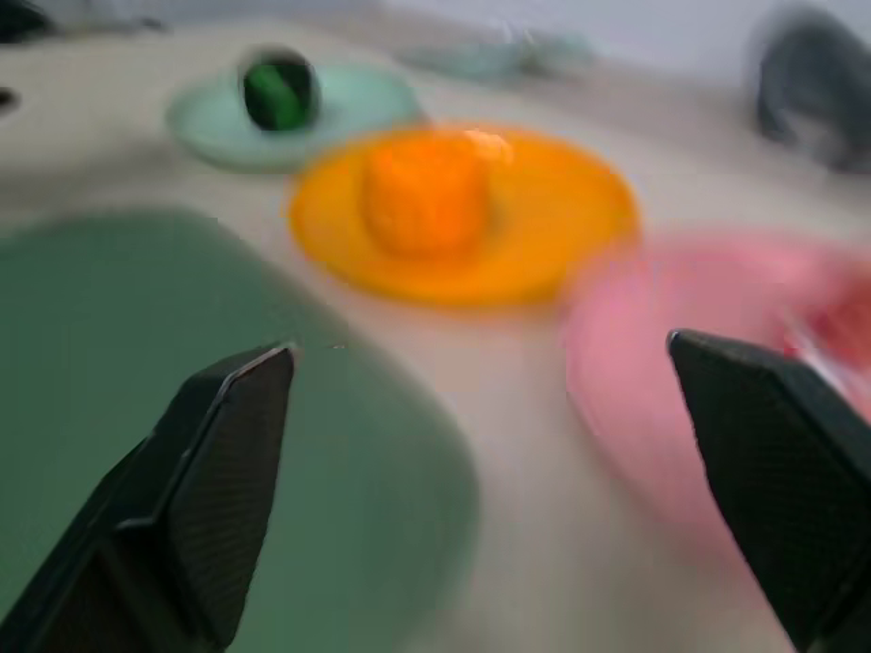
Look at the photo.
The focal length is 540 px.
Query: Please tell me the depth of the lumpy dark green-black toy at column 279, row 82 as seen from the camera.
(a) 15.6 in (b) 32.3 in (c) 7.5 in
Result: (a)
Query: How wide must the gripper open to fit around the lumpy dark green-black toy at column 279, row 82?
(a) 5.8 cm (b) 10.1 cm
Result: (a)
